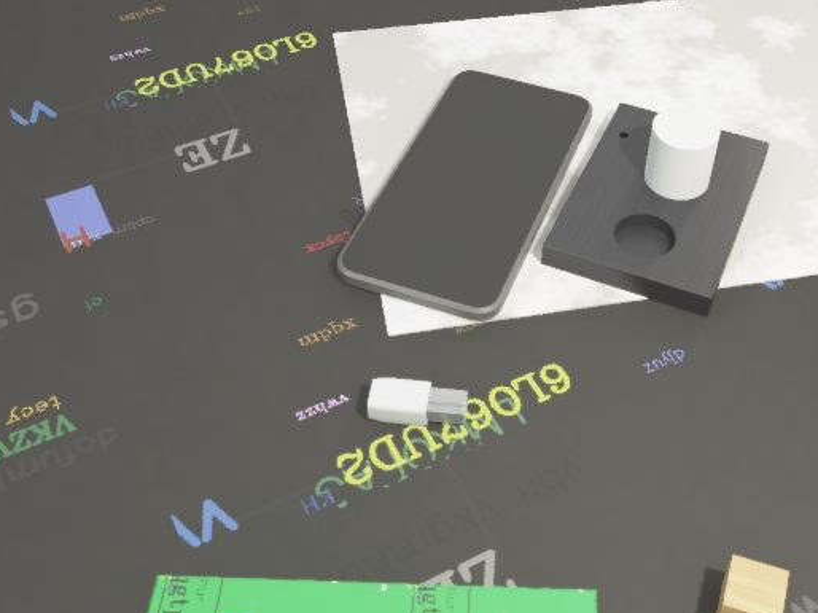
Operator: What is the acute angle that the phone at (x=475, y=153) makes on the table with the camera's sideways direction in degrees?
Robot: 67
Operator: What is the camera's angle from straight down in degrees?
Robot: 41
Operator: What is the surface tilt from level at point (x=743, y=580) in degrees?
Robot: 0
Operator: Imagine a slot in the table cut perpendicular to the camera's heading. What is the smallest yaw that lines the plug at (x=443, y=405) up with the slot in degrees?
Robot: 9
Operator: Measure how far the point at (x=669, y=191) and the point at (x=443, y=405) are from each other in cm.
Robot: 15.5
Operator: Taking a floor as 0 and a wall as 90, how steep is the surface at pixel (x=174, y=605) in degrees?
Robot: 0
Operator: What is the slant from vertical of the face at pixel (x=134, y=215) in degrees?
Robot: 90
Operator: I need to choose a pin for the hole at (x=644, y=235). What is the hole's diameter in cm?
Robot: 2.8
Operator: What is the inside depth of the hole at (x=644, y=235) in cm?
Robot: 0.7
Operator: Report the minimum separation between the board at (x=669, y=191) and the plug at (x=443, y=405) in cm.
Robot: 8.4
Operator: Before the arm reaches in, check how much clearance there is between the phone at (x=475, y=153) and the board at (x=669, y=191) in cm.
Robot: 0.7
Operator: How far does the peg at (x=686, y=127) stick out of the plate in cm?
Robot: 3.1
